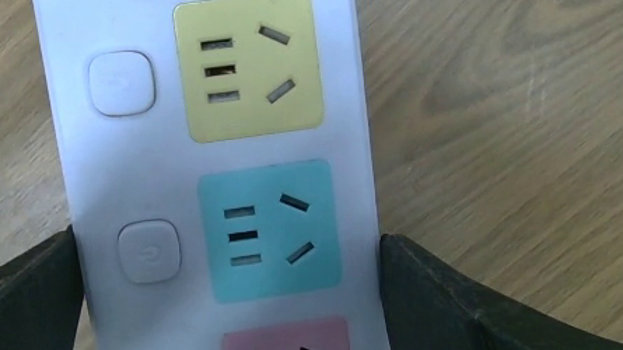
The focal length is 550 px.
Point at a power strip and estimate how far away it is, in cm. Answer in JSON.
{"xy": [198, 28], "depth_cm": 12.4}
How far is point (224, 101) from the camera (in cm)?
12.7
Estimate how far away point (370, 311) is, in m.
0.134
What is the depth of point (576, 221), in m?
0.173
